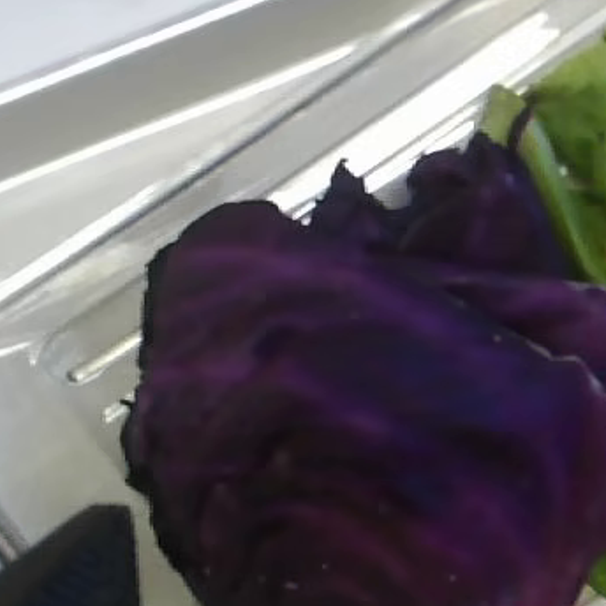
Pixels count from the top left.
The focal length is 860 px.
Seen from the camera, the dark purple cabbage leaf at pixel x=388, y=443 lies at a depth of 15.0 cm.
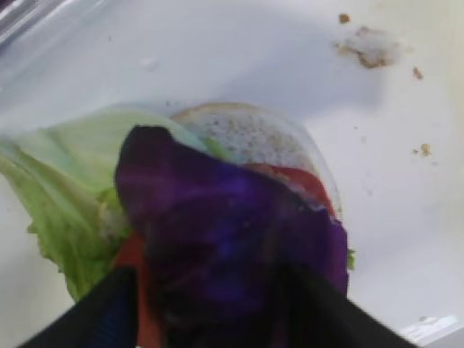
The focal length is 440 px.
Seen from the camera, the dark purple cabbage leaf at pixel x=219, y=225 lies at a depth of 10.3 cm.
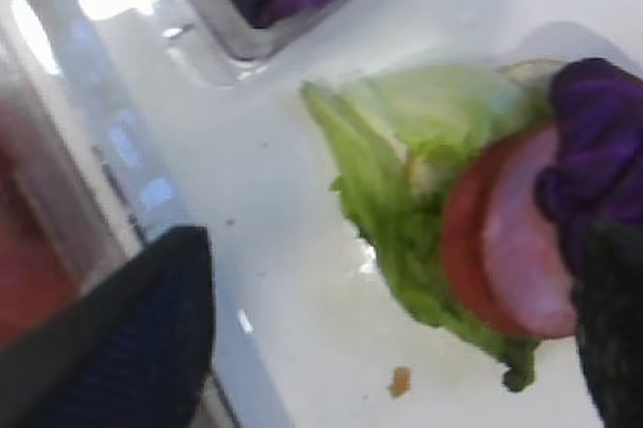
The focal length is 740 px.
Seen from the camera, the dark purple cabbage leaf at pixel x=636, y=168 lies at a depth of 20.9 cm.
